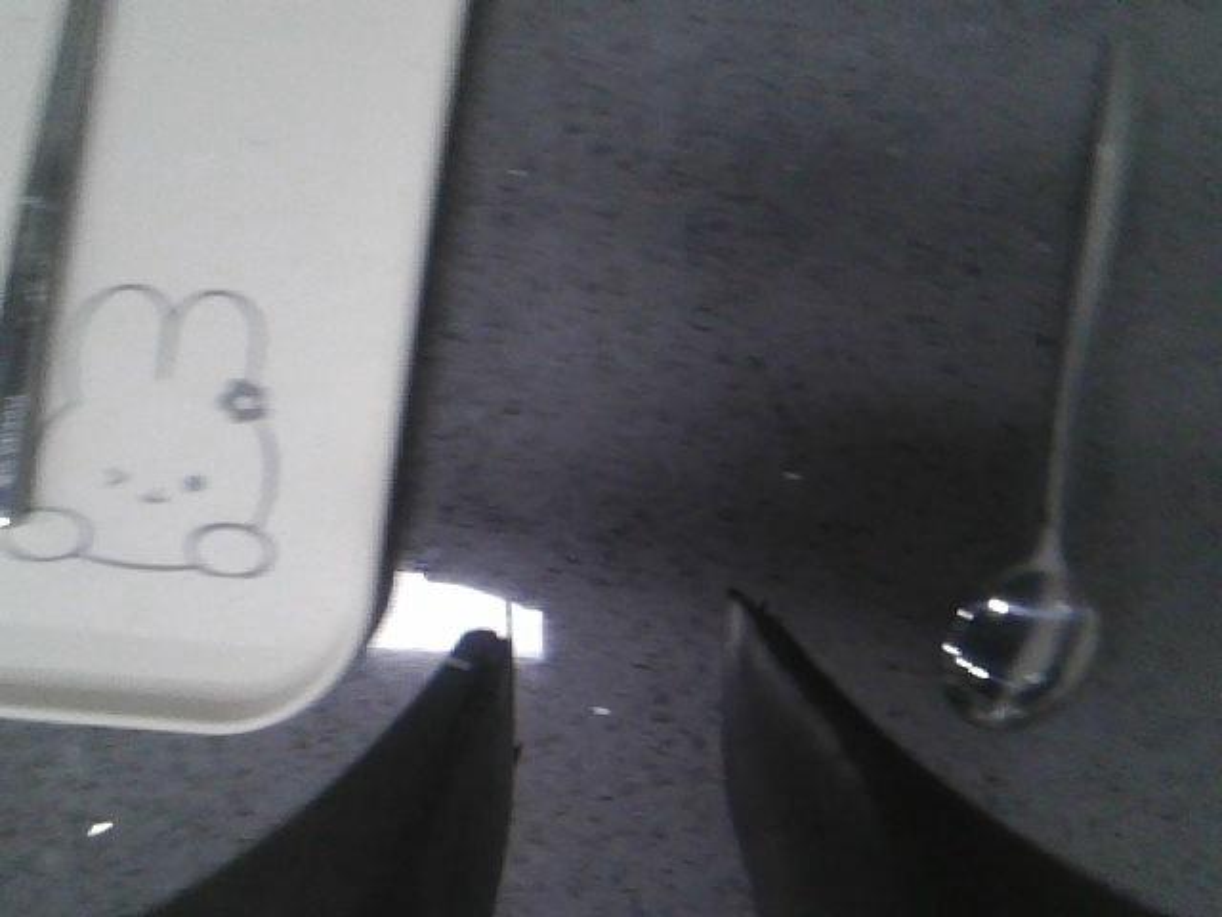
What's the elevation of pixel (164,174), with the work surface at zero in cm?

0.0

